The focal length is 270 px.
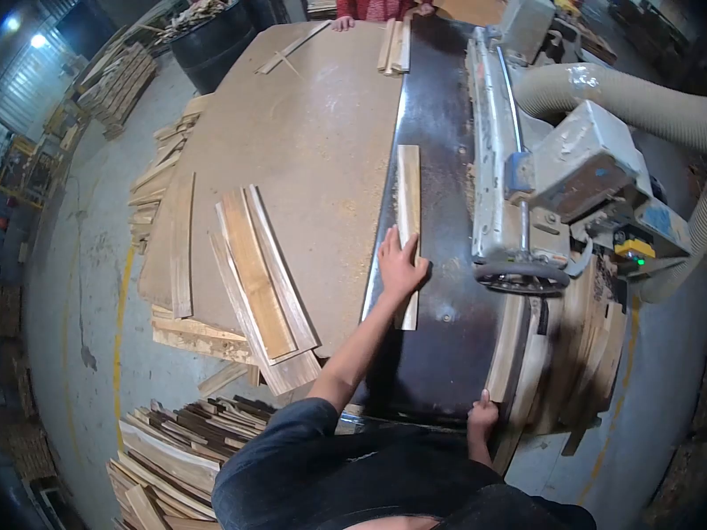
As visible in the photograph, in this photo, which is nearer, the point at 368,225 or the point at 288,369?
the point at 288,369

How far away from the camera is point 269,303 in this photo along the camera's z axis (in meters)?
0.651

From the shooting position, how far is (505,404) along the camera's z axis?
1.737 feet

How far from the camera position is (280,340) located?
0.632 m

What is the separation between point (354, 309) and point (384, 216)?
9.88 inches

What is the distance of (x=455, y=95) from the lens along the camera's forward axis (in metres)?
0.752

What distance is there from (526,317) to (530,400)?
0.714 feet

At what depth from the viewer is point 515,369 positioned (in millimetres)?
556

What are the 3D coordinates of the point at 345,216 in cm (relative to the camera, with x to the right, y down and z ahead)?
(-2.3, -13.1, 72.1)

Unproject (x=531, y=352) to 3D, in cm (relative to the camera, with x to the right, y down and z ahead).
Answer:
(43.9, 21.6, 53.9)

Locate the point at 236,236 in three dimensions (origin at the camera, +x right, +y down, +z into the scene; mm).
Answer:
(-323, -78, 698)

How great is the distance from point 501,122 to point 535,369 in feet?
2.072

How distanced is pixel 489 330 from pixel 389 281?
0.289 m

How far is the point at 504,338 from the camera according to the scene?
1.942 ft

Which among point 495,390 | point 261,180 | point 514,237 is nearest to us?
point 514,237

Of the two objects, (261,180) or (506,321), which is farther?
(261,180)

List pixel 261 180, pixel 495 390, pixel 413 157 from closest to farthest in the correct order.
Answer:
pixel 495 390 < pixel 413 157 < pixel 261 180

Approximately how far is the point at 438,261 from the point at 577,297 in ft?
1.410

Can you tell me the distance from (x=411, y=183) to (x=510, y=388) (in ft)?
1.937

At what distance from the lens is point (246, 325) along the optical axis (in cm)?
66.5

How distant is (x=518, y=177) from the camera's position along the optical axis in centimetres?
45.3

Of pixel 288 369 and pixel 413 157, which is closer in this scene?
pixel 288 369

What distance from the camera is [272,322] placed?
63.7 cm
